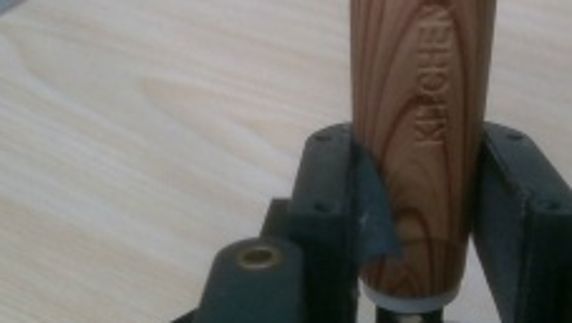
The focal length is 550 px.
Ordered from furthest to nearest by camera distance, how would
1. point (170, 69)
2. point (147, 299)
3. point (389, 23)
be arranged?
point (170, 69) > point (147, 299) > point (389, 23)

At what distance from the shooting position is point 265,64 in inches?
9.54

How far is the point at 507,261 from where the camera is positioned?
80mm

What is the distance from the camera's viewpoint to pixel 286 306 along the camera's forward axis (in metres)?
0.06

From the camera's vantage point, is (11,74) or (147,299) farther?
(11,74)

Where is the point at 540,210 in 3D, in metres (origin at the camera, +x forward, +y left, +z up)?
(0.070, -0.034, -0.007)

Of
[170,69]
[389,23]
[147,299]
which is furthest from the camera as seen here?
[170,69]

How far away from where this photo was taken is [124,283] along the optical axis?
0.699 feet

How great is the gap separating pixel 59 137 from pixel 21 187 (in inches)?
0.96

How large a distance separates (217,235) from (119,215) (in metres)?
0.04

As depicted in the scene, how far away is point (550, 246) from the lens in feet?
0.23

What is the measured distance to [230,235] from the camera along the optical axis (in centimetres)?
21.3

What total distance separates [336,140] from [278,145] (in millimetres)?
125

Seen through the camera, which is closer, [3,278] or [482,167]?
[482,167]

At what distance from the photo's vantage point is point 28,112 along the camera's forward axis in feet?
0.83

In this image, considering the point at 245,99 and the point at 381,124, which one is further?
the point at 245,99

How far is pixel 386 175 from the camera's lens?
0.09m

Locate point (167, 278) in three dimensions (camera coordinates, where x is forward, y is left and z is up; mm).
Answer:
(211, 42, -43)

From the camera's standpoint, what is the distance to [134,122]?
24.1cm

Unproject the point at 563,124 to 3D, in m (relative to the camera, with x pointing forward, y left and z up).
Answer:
(0.206, -0.111, 0.014)

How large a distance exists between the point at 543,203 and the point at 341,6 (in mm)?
192

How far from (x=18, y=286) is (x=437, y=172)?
184 mm
